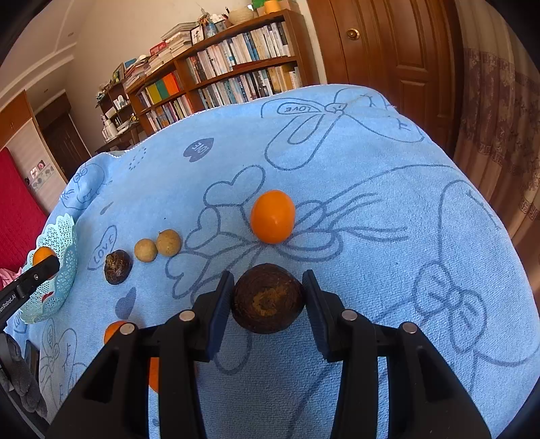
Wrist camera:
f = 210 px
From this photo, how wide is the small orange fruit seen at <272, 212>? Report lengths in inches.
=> Around 1.3 in, I'd say.
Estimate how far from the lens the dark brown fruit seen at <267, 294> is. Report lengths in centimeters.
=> Close to 10.3 cm.
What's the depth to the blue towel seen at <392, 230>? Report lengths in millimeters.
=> I'd say 145 mm.
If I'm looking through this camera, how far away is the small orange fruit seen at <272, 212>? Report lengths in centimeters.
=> 15.3 cm from the camera.
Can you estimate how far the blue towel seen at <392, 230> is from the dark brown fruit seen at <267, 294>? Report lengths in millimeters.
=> That's roughly 113 mm.
